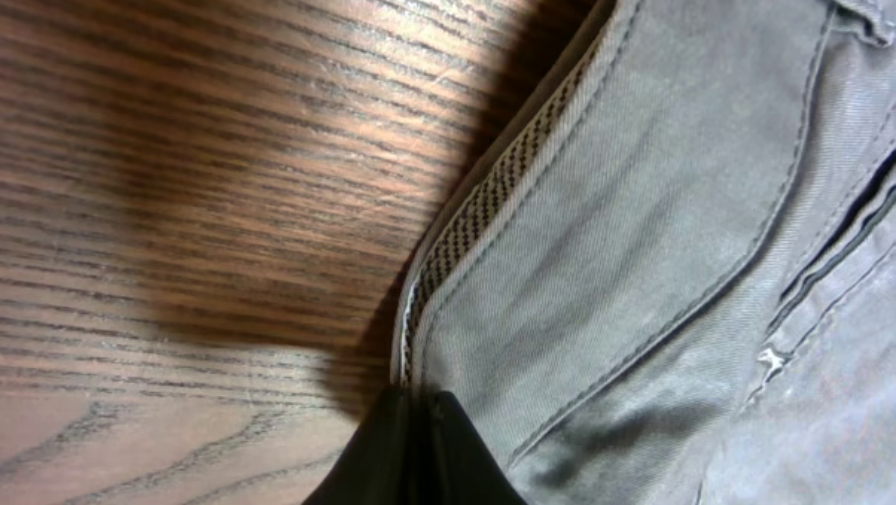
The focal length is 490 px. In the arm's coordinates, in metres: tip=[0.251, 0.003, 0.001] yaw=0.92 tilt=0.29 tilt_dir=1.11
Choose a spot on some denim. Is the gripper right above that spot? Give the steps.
Denim: at (652, 332)
Spot straight below the gripper: (399, 367)
Offset right in the image ≈ 0.070 m
Offset up in the image ≈ -0.004 m
Image right, in the arm's axes = (cos(yaw), sin(yaw)) = (cos(0.92), sin(0.92)) = (0.606, 0.796)
Image up, in the arm's axes = (-sin(yaw), cos(yaw)) = (-0.796, 0.606)
Move = offset right * image right + offset up * image up = 0.070 * (0.606, 0.796) + (-0.004) * (-0.796, 0.606) = (0.046, 0.053) m
New position = tip + move = (0.251, 0.003) + (0.046, 0.053) = (0.297, 0.056) m
Distance to move = sqrt(0.046^2 + 0.053^2) = 0.070 m
Lined up (within 0.02 m)? 0.070 >= 0.02, so no
